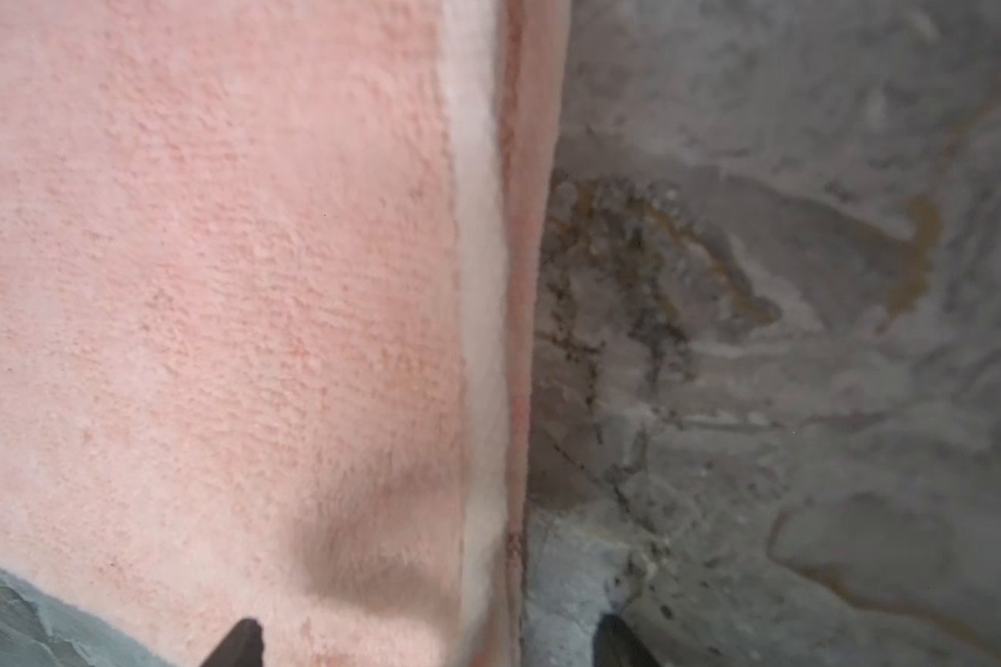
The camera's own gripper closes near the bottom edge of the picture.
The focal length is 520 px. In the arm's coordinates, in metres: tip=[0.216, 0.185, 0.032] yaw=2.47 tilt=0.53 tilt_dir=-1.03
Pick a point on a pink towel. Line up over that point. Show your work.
Pink towel: at (137, 161)
Going straight down, the gripper lands at: (458, 588)
Error right in the picture ~ -0.053 m
Error up in the picture ~ 0.079 m
Picture right, in the arm's axes = (cos(yaw), sin(yaw)) = (cos(2.47), sin(2.47)) = (-0.783, 0.622)
Picture up, in the arm's axes = (-sin(yaw), cos(yaw)) = (-0.622, -0.783)
Move = error right * picture right + error up * picture up = -0.053 * (-0.783, 0.622) + 0.079 * (-0.622, -0.783) = (-0.008, -0.095) m
Goal = tip + move = (0.216, 0.185) + (-0.008, -0.095) = (0.208, 0.090) m
Distance to move = sqrt((-0.008)**2 + (-0.095)**2) = 0.095 m
Lined up to begin with (within 0.02 m)? 0.095 >= 0.02, so no
